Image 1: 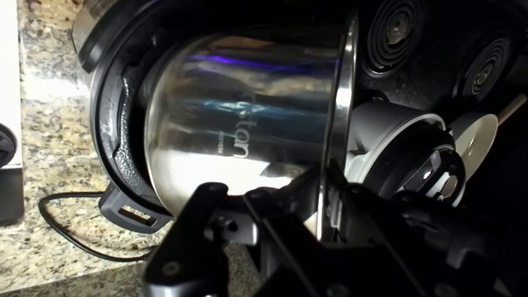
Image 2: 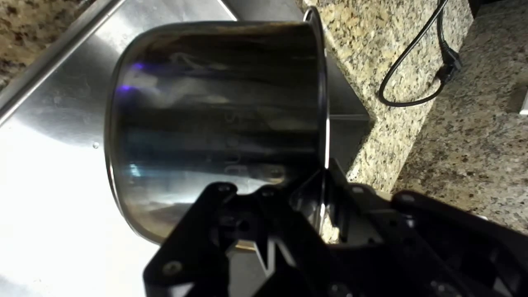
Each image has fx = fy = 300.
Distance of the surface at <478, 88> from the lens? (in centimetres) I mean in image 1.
It's 83.4cm away.
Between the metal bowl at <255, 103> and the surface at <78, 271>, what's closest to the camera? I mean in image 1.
The metal bowl at <255, 103> is closer.
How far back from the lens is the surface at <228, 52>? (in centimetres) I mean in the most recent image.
That's 15.6cm.
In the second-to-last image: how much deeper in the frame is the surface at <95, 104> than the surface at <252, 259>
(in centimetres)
Close to 10.0cm.
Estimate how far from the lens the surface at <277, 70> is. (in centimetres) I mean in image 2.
It's about 15.1cm away.
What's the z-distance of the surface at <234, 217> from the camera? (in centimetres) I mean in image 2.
Estimated at 11.0cm.
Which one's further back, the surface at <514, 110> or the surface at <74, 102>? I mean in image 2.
Probably the surface at <514, 110>.
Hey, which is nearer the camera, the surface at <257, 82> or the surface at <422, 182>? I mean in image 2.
The nearer one is the surface at <257, 82>.
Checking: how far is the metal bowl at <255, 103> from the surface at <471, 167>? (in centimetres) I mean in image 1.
Straight line: 105.2cm.
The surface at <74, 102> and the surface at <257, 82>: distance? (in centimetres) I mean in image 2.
Around 33.6cm, point to point.
